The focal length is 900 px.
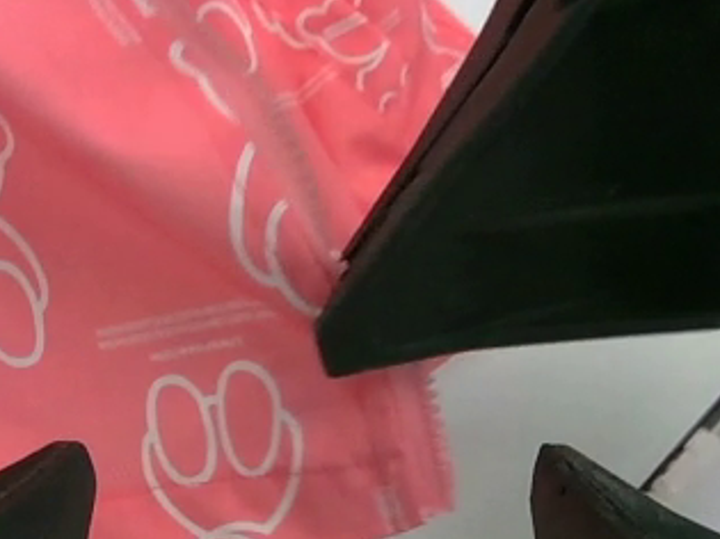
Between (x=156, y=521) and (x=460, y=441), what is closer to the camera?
(x=156, y=521)

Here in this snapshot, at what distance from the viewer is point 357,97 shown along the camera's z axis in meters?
0.311

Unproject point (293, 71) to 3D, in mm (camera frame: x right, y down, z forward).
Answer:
(-22, -65, 307)

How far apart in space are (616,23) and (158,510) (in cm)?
14.3

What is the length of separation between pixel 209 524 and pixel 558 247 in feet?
0.340

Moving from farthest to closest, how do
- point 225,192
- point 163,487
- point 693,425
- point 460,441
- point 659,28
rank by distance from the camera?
point 693,425
point 460,441
point 163,487
point 225,192
point 659,28

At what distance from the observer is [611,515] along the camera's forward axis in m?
0.104

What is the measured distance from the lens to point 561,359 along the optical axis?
368 mm

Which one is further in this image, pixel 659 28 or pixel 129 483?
pixel 129 483

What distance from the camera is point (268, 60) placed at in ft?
0.986

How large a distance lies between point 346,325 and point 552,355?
21.1cm

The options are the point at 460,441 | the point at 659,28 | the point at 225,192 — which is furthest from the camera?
the point at 460,441

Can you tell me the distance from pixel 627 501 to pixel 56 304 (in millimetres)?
144

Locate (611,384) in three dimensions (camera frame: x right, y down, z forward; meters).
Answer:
(0.106, 0.049, 0.376)

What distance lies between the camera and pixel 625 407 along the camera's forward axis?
1.229 feet

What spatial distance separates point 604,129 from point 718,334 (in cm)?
30.1

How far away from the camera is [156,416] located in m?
0.205

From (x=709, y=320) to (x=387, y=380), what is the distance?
65mm

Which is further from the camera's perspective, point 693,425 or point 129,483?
point 693,425

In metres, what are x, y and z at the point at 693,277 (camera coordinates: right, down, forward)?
(0.060, 0.002, 0.162)

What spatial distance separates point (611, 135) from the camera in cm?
15.4

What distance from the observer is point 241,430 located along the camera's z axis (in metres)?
0.201

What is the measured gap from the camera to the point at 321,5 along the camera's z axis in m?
0.320
